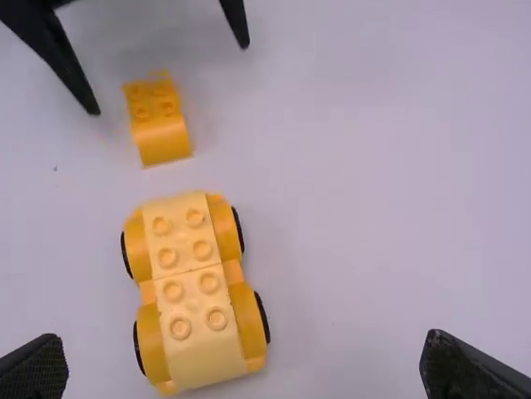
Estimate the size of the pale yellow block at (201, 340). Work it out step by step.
Physical size ≈ 4.9 cm
Edges: (184, 273), (212, 383)
Size in the image = √((212 − 184)² + (383 − 273)²) = 114 px
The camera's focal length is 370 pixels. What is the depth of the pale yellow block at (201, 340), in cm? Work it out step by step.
Depth = focal length × physical size / size in the image = 370 × 4.9 / 114 = 15.9 cm
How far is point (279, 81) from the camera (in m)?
0.27
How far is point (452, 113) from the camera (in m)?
0.26
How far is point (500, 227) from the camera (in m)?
0.22
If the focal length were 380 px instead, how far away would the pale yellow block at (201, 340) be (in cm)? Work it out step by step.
Depth = focal length × physical size / size in the image = 380 × 4.9 / 114 = 16.3 cm
